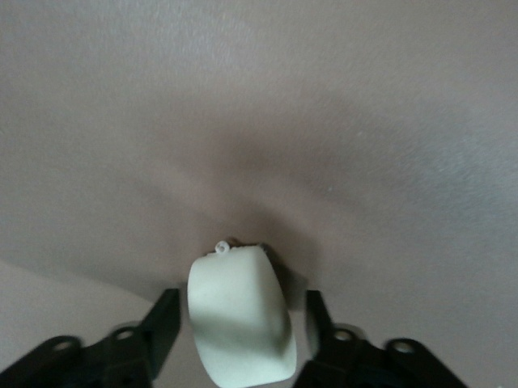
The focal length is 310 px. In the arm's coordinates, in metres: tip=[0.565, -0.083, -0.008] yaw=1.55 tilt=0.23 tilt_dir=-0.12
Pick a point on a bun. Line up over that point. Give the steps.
Bun: at (239, 324)
Going straight down, the gripper lands at: (241, 314)
Gap right in the image ≈ 0.003 m
Gap up in the image ≈ 0.029 m (measured parallel to the ground, though from here the point appears below the landing spot)
Image right, in the arm's axes = (cos(yaw), sin(yaw)) = (cos(1.55), sin(1.55)) = (0.021, 1.000)
Image up, in the arm's axes = (-sin(yaw), cos(yaw)) = (-1.000, 0.021)
Move = gap right × image right + gap up × image up = 0.003 × (0.021, 1.000) + 0.029 × (-1.000, 0.021) = (-0.029, 0.004) m
Goal = tip + move = (0.565, -0.083) + (-0.029, 0.004) = (0.536, -0.079) m
Distance to move = √((-0.029)² + 0.004²) = 0.029 m
Lined up already (within 0.02 m)? 0.029 ≥ 0.02, so no
